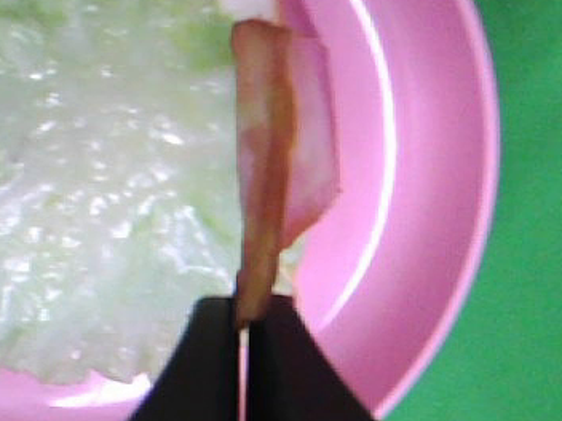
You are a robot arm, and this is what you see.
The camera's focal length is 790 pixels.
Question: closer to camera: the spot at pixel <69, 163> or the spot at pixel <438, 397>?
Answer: The spot at pixel <69, 163>

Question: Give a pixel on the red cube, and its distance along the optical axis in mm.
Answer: I can't find the red cube in this picture.

